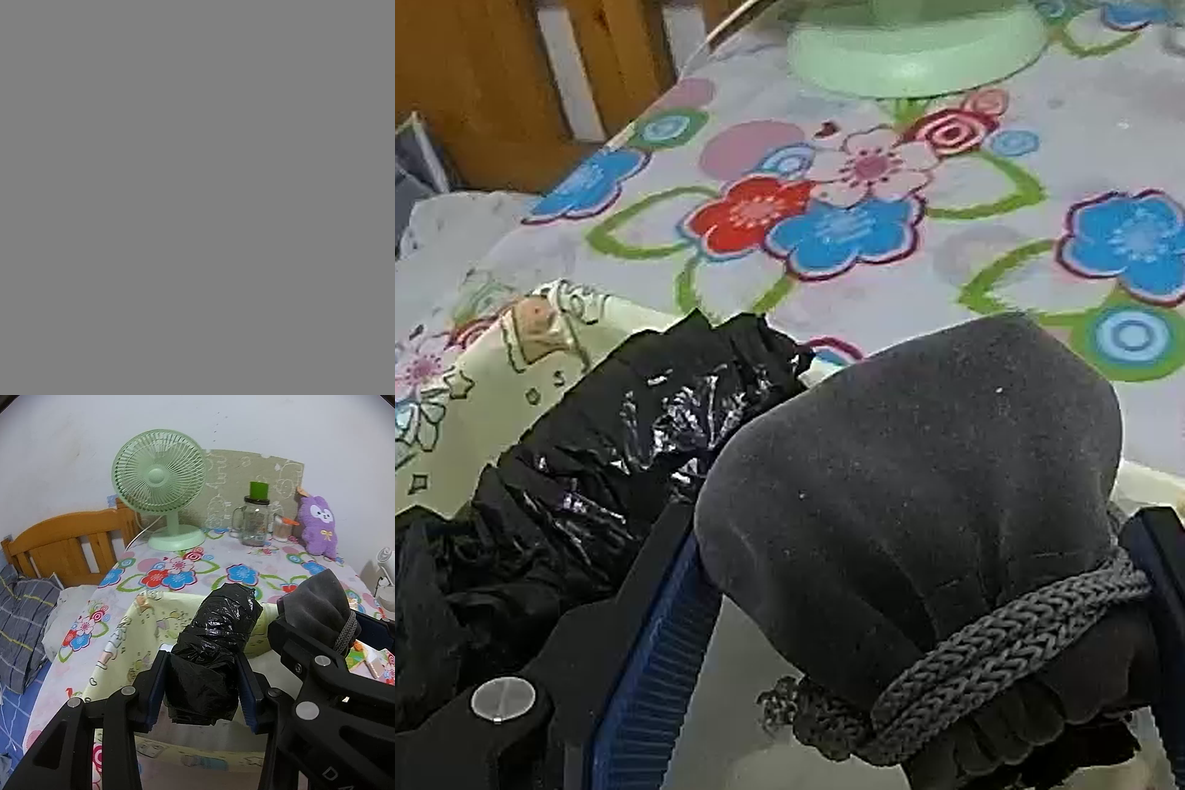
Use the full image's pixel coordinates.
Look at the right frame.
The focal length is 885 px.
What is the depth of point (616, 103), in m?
0.82
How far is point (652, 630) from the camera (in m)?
0.09
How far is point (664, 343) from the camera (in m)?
0.15
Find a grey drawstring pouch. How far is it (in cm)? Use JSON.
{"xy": [925, 496], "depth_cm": 10.0}
